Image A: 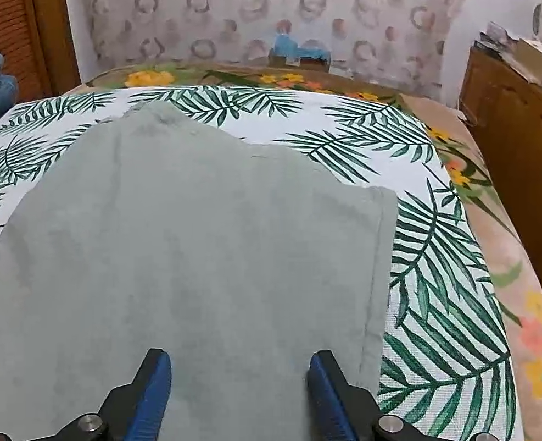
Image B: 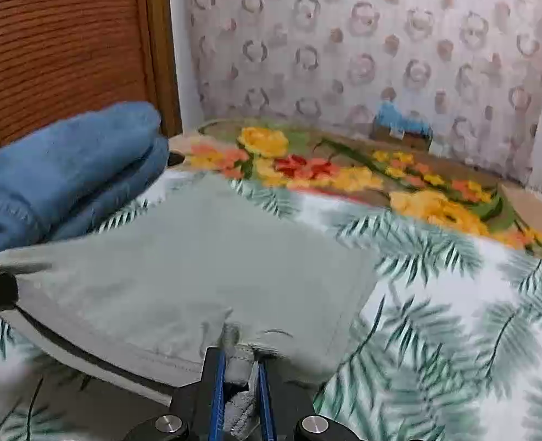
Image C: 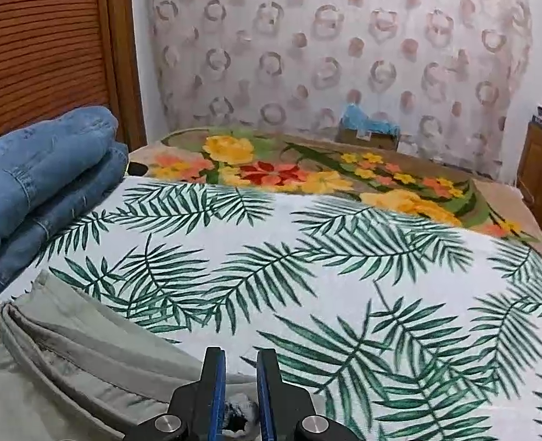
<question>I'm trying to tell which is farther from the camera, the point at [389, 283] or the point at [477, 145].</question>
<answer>The point at [477, 145] is further.</answer>
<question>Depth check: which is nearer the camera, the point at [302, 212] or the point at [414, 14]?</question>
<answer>The point at [302, 212] is the nearer one.</answer>
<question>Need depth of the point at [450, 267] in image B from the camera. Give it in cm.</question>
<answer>Roughly 30.3cm from the viewpoint.</answer>
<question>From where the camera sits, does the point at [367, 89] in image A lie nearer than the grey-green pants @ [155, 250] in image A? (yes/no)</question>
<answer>no</answer>
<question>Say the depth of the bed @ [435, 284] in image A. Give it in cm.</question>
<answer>Roughly 19.1cm from the viewpoint.</answer>
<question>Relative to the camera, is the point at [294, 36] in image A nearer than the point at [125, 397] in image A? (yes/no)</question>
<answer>no</answer>
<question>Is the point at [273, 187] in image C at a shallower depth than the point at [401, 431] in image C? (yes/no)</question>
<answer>no</answer>
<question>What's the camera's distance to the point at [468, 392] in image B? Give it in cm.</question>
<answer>Roughly 19.3cm.</answer>
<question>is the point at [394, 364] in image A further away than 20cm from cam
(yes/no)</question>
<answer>no</answer>
